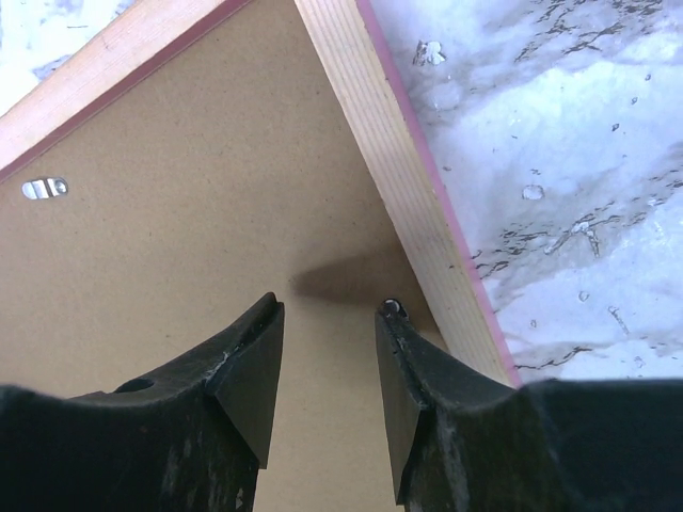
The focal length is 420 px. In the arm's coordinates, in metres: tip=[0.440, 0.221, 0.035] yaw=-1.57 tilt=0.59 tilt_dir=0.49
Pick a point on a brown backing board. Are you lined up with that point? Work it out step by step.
Brown backing board: at (221, 184)
Spot straight below the gripper: (340, 297)
Gap right in the image ≈ -0.046 m
Gap up in the image ≈ 0.043 m
Image right, in the arm's axes = (cos(yaw), sin(yaw)) = (cos(-1.57), sin(-1.57)) = (0.001, -1.000)
Image up, in the arm's axes = (-sin(yaw), cos(yaw)) = (1.000, 0.001)
Move = gap right · image right + gap up · image up = -0.046 · (0.001, -1.000) + 0.043 · (1.000, 0.001) = (0.043, 0.046) m
New position = tip + move = (0.440, 0.221) + (0.043, 0.046) = (0.483, 0.267) m
Length of the move = √(0.043² + 0.046²) = 0.063 m
Lined up (within 0.02 m)? 0.063 ≥ 0.02, so no
